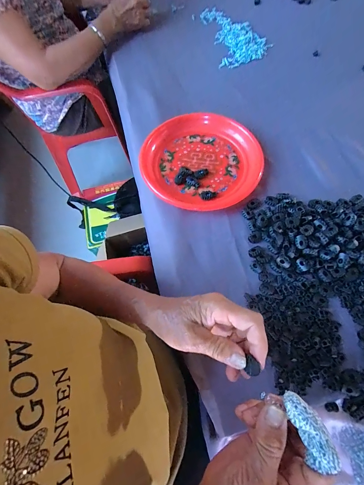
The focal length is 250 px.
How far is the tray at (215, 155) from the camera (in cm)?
46.1
